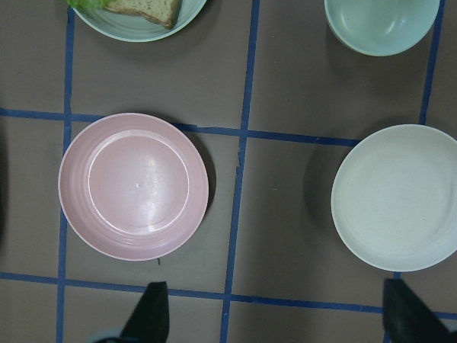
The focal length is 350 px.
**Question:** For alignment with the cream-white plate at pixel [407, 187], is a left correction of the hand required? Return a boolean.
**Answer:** false

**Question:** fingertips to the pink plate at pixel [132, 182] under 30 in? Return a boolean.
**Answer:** true

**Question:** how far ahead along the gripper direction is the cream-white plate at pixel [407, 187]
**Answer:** 0.333 m ahead.

